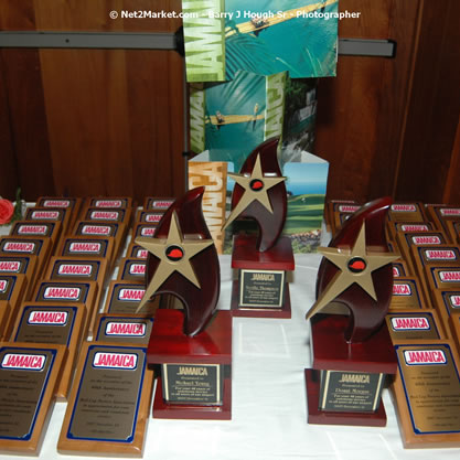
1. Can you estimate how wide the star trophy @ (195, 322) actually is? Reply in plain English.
About 11.3 cm across.
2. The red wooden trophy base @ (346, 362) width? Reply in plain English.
13.7 cm
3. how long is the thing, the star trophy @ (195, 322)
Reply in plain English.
Best guess, 32.9 cm.
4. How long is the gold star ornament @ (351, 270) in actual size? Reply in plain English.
close to 15.4 cm
